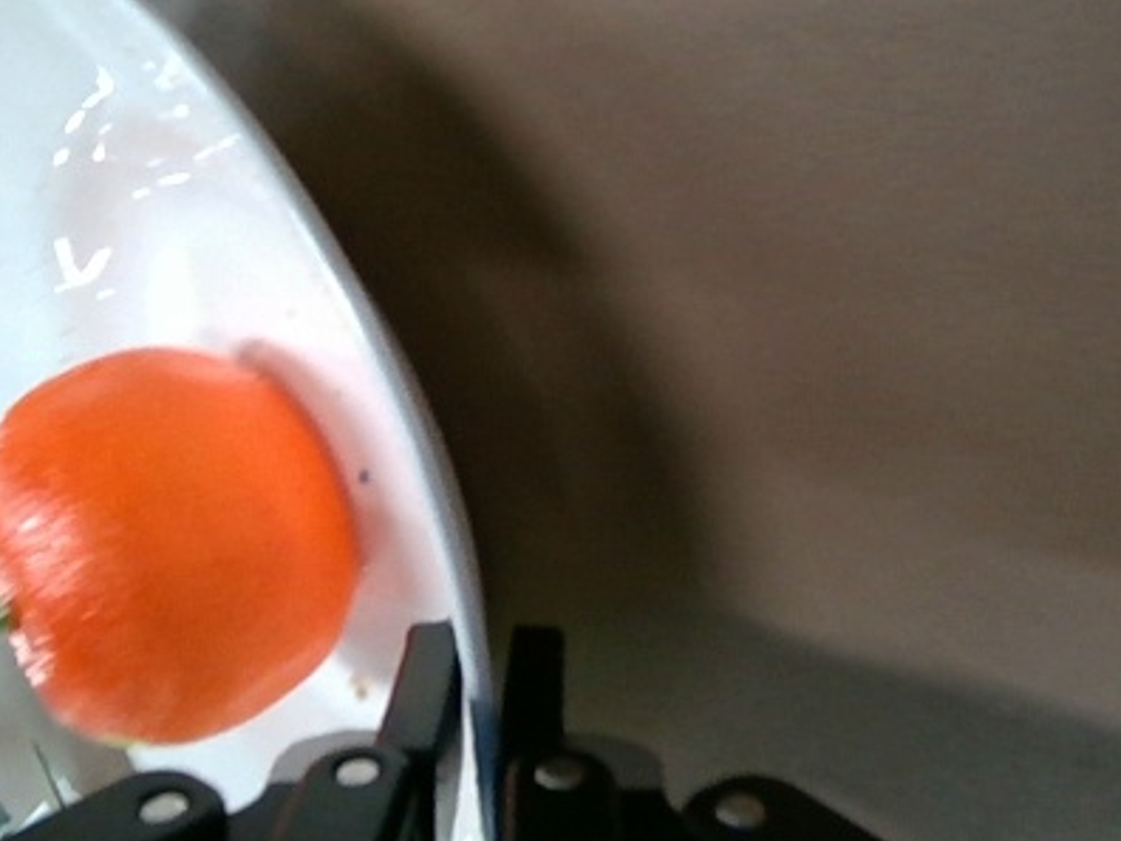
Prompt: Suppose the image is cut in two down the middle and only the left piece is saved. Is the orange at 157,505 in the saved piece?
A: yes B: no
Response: A

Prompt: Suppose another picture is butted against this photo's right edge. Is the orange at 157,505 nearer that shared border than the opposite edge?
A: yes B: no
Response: B

